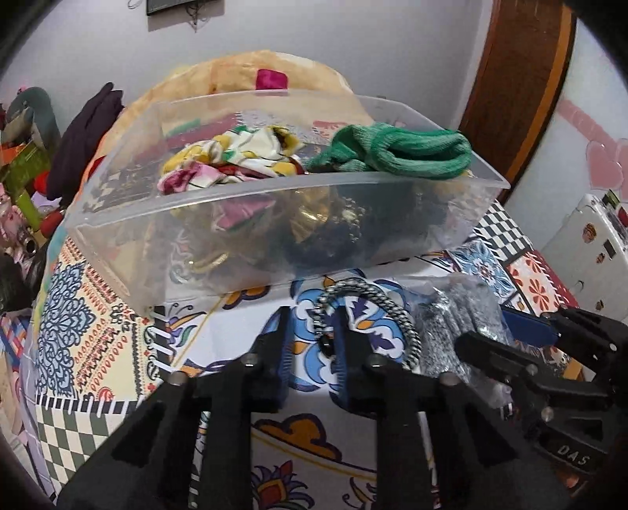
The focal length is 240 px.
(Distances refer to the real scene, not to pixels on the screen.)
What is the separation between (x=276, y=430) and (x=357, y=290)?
9.3cm

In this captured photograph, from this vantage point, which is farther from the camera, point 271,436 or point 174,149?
point 174,149

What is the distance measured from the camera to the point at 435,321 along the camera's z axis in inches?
5.01

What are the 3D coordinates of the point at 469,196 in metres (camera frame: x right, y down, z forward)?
(0.095, -0.035, 0.124)

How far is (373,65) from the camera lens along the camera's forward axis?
1.189m

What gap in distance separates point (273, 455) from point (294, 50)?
155.6cm

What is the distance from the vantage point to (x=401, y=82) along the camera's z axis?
1.335m

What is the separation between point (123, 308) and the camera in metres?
0.115

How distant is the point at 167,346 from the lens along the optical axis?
108 mm

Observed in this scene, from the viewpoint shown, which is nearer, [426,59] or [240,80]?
[240,80]

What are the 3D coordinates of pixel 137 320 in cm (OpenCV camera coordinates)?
(-10.8, 4.1, 11.3)

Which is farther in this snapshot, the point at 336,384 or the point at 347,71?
the point at 347,71

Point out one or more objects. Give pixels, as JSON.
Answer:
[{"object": "clear bag", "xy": [455, 326]}, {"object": "black-and-white braided elastic ring", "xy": [377, 302]}, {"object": "wooden door", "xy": [518, 79]}, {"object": "clear plastic bin", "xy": [102, 232]}]

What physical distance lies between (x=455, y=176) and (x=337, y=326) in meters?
0.092

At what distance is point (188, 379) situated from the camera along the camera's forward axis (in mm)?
65

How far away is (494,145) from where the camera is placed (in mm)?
1365

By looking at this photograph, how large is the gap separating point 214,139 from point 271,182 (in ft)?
0.252

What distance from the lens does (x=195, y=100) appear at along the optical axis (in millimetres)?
160
